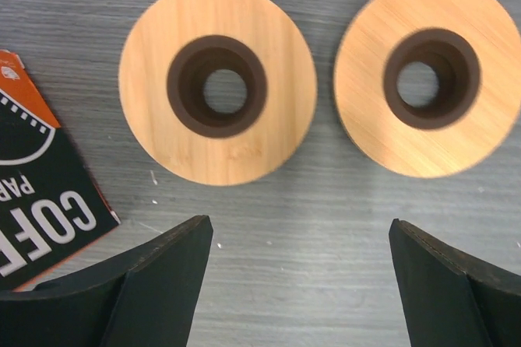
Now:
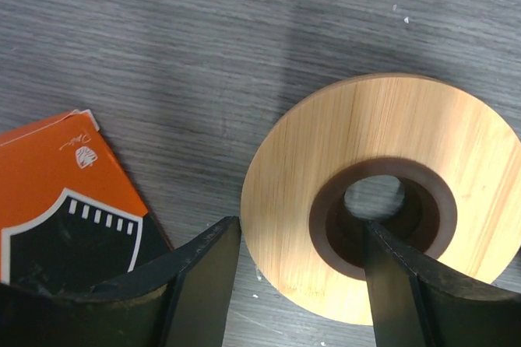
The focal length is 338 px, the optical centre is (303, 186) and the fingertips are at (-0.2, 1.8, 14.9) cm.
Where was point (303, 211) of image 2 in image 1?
[162, 86]
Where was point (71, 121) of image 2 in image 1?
[0, 53]
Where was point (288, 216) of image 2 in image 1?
[153, 92]
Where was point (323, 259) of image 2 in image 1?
[184, 124]
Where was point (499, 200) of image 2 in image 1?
[288, 56]
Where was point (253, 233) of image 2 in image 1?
[131, 111]
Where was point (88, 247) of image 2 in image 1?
[4, 120]
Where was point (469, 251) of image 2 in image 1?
[283, 101]
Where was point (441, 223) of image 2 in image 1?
[256, 82]
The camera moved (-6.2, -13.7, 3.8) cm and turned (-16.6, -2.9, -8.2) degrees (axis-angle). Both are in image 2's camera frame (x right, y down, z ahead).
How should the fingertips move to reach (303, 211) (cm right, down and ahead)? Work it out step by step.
Same point in image 1: (162, 86)
Lens distortion: small
Without the rotation = (162, 86) rotated by (16.6, 2.9, 8.2) degrees = (187, -52)
Disparity in y = -52 - 211 = -263 px
Pixels from centre = -52 - 186 = -238 px
Depth = (focal length · move down - pixels from centre · move ahead) / disparity = (338 · (-13.7) - (-238) · 3.8) / (-263) = (-4630.6 - (-904.4)) / (-263) = -3726.2 / (-263) = 14.2 cm
Right of the camera = (x - centre x) · depth / focal length = (303 - 303) · 14.2 / 338 = 0.0 cm
Down from the camera = (y - centre y) · depth / focal length = (211 - 186) · 14.2 / 338 = 1.1 cm
Offset = (right, down, depth) - fingertips = (0.0, 1.1, 14.2) - (-0.2, 1.8, 14.9) = (0.2, -0.7, -0.7) cm
Between the fingers? maybe
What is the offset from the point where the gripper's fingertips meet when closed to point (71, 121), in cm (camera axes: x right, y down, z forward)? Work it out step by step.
Same point in image 1: (0, 53)
Lens distortion: small
Without the rotation = (0, 53) rotated by (16.6, 2.9, 8.2) degrees = (6, -120)
Disparity in y = -120 - 121 = -241 px
Pixels from centre = -120 - 186 = -306 px
Depth = (focal length · move down - pixels from centre · move ahead) / disparity = (338 · (-13.7) - (-306) · 3.8) / (-241) = (-4630.6 - (-1162.8)) / (-241) = -3467.8 / (-241) = 14.4 cm
Right of the camera = (x - centre x) · depth / focal length = (71 - 303) · 14.4 / 338 = -9.9 cm
Down from the camera = (y - centre y) · depth / focal length = (121 - 186) · 14.4 / 338 = -2.8 cm
Offset = (right, down, depth) - fingertips = (-9.9, -2.8, 14.4) - (-0.2, 1.8, 14.9) = (-9.7, -4.6, -0.5) cm
Between the fingers? no
